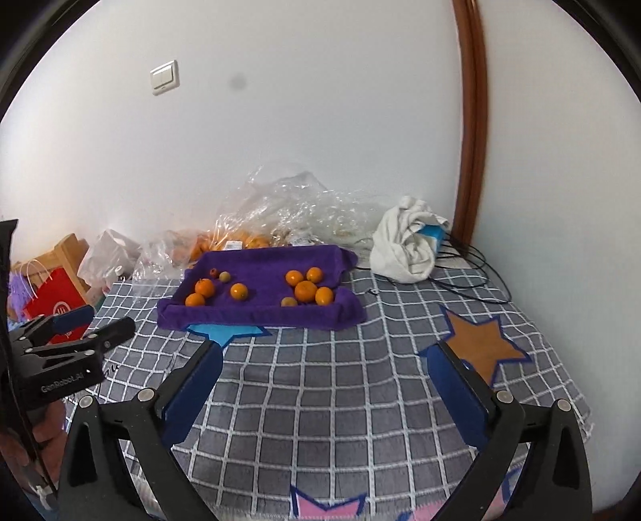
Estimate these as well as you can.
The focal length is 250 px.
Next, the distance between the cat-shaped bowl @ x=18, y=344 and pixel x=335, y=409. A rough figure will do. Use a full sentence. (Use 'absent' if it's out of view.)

absent

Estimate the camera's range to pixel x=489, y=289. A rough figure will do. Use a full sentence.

The distance between the lens and pixel x=489, y=289 is 45 centimetres.

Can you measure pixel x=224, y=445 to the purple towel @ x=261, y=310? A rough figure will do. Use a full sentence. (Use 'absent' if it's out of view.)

The actual distance between pixel x=224, y=445 and the purple towel @ x=261, y=310 is close to 22 centimetres.

